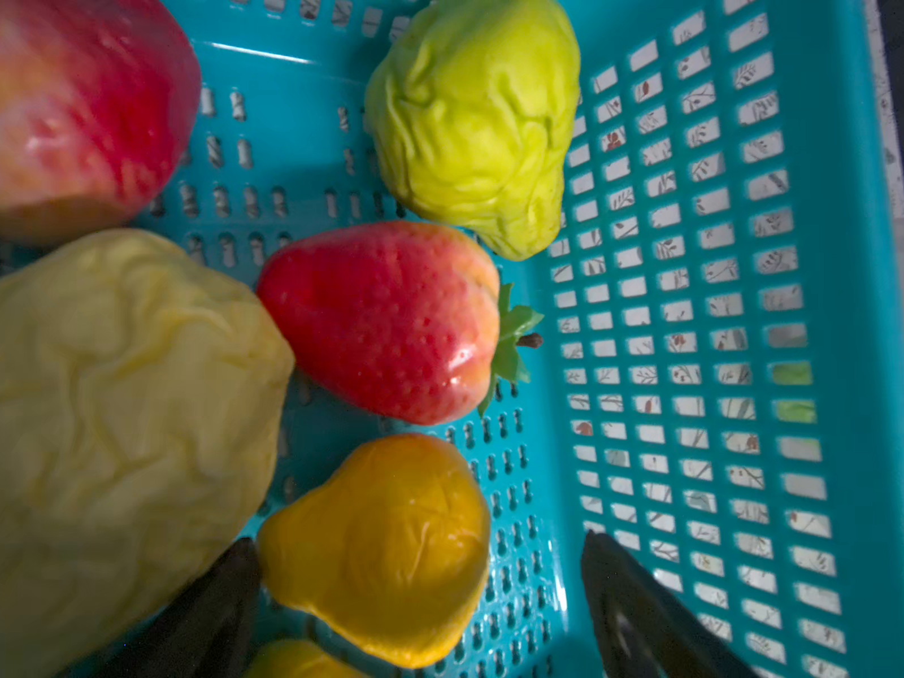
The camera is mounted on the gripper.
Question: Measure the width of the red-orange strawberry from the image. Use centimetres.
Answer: 6.3

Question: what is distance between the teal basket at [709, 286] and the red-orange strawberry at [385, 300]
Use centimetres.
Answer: 10.8

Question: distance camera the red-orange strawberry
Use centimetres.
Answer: 10.1

